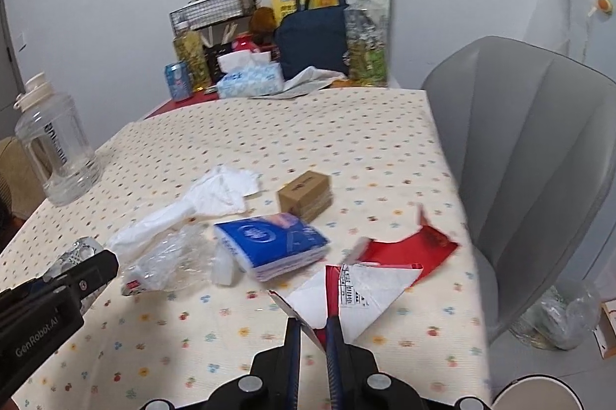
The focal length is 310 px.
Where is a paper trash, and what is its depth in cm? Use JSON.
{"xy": [363, 292], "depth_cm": 14.4}
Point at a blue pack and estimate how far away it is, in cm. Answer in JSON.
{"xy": [269, 245], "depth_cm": 20.5}
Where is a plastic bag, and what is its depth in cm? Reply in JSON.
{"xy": [179, 263], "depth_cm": 21.2}
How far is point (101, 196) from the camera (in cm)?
38.2
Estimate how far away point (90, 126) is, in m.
1.152
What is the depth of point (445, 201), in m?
0.282
